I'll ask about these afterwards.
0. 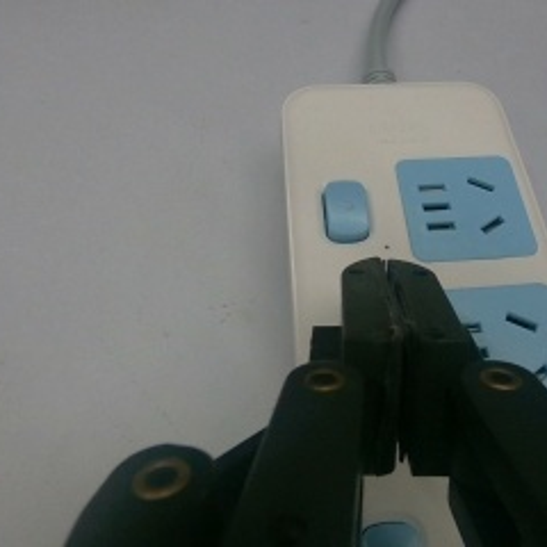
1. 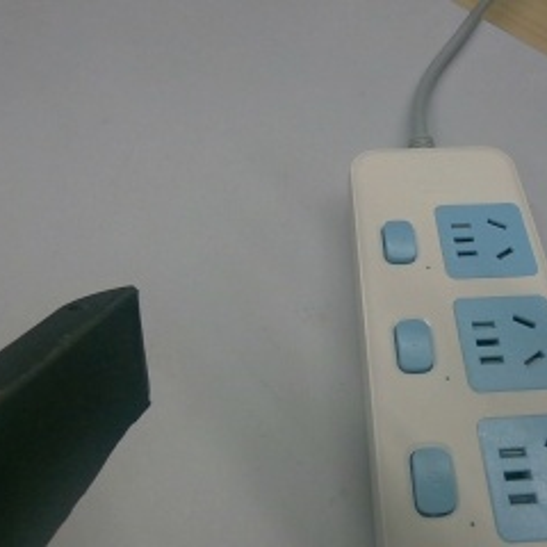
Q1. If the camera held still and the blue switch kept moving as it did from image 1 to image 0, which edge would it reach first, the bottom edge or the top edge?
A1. the top edge

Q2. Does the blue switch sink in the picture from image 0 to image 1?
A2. yes

